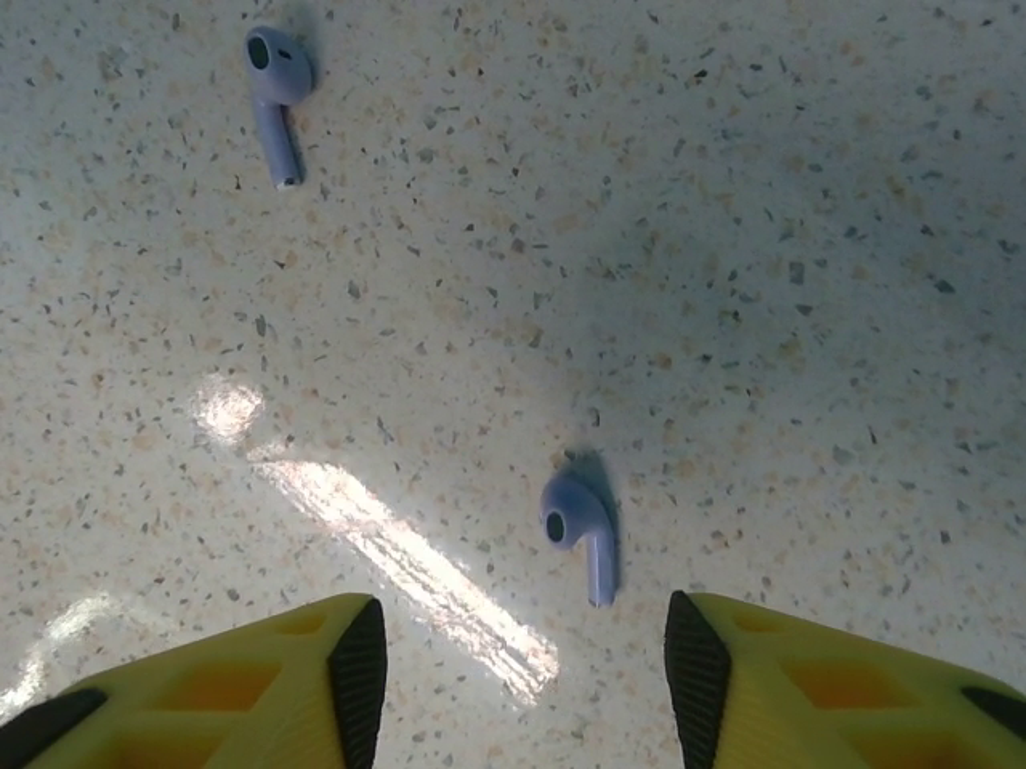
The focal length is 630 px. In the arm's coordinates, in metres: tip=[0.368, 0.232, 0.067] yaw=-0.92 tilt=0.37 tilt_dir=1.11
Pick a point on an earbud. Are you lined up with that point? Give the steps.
Earbud: at (574, 513)
Going straight down, the gripper lands at: (555, 530)
Offset right in the picture ≈ 0.004 m
Offset up in the picture ≈ 0.003 m
Picture right, in the arm's axes = (cos(yaw), sin(yaw)) = (cos(-0.92), sin(-0.92)) = (0.606, -0.796)
Picture up, in the arm's axes = (-sin(yaw), cos(yaw)) = (0.796, 0.606)
Move = offset right * picture right + offset up * picture up = 0.004 * (0.606, -0.796) + 0.003 * (0.796, 0.606) = (0.005, -0.001) m
Goal = tip + move = (0.368, 0.232) + (0.005, -0.001) = (0.373, 0.231) m
Length of the move = sqrt(0.005^2 + (-0.001)^2) = 0.005 m
Lined up (within 0.02 m)? 0.005 < 0.02, so yes
